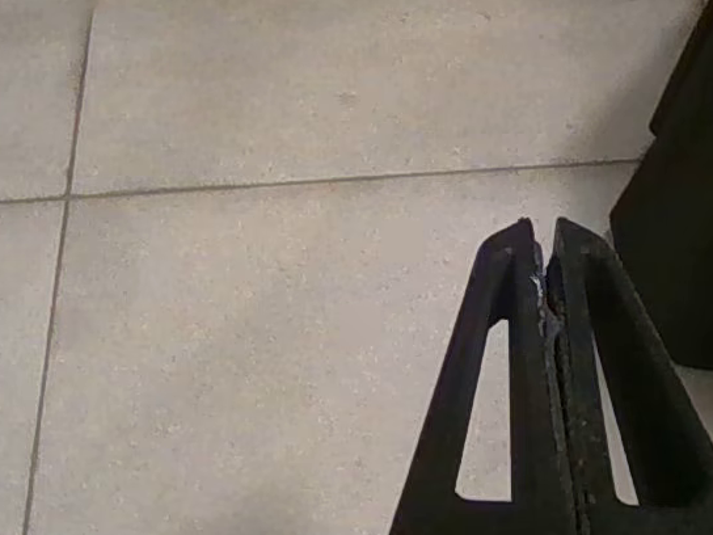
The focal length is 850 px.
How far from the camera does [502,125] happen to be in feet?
2.580

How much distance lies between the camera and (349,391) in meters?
0.736

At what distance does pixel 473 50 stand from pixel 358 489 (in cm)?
42.5

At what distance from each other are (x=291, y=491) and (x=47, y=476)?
8.44 inches

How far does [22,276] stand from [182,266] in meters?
0.150

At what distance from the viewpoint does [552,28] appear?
0.810 meters

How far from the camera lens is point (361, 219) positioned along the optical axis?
78.1cm

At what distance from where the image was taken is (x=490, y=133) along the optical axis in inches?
30.95

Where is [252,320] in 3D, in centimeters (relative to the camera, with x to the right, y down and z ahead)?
(-8.8, 4.7, 77.0)

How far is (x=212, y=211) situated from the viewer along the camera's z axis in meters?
0.809

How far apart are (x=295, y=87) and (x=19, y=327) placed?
1.102ft

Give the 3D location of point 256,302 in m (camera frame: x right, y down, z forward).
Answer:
(-0.085, 0.031, 0.775)

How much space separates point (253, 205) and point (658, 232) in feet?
1.241

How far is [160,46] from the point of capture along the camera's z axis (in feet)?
2.862

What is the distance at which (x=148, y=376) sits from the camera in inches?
30.40

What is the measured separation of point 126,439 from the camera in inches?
29.92

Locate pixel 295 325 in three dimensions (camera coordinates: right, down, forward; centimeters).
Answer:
(-5.0, 5.1, 76.2)

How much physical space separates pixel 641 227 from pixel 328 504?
34.2cm
